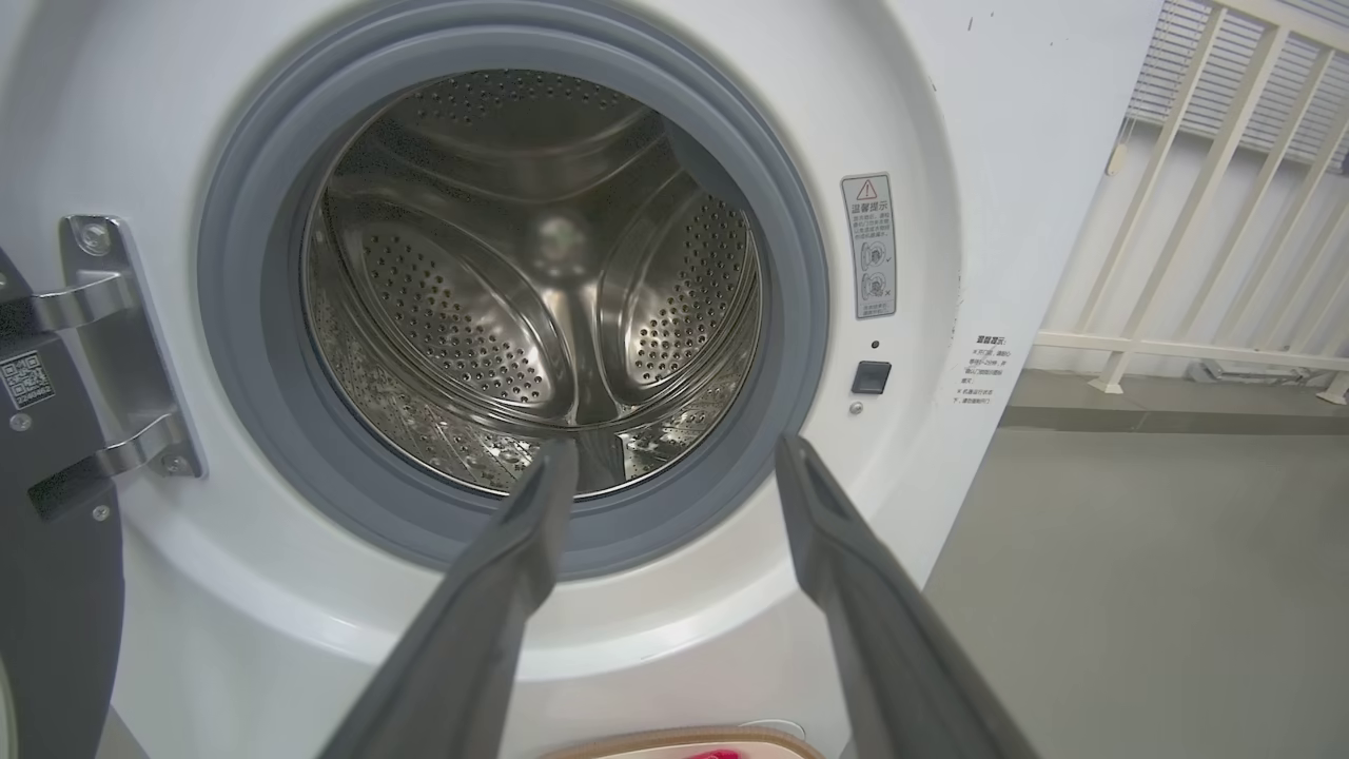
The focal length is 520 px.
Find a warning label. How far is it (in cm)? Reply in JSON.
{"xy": [864, 188], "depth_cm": 27.1}
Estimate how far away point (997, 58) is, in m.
0.24
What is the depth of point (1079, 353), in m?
1.53
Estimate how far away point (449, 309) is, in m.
0.58
